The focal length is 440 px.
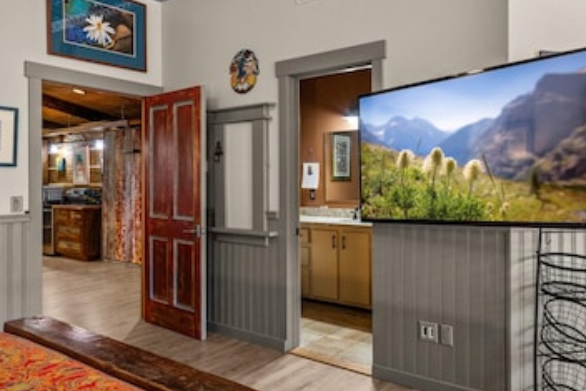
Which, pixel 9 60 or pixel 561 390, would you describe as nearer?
pixel 561 390

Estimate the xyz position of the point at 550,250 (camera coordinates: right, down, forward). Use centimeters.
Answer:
(150, 32, 241)

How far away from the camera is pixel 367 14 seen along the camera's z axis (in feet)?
9.91

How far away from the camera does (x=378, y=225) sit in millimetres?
3001

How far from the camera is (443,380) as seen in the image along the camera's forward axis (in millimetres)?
2688

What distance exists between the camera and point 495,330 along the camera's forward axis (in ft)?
8.08

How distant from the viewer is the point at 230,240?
395 cm

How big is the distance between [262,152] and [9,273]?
6.78 feet

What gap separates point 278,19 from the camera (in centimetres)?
355

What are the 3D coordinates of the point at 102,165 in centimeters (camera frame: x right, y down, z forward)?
(-341, -58, 874)

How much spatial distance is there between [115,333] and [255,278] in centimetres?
139

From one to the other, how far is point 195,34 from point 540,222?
3.43 m

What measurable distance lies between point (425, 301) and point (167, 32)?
3502 mm

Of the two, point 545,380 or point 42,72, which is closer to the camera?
point 545,380

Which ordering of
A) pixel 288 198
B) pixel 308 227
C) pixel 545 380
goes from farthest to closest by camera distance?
pixel 308 227
pixel 288 198
pixel 545 380

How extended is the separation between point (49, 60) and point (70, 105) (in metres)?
4.94

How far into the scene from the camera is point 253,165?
147 inches

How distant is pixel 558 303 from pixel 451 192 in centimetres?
92

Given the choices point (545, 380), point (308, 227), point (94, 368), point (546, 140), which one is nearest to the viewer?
point (94, 368)

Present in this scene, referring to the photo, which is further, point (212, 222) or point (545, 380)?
point (212, 222)

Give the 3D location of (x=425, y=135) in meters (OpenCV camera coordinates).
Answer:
(0.77, -0.35, 2.46)

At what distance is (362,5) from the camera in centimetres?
304

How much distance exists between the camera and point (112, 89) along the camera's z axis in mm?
4251
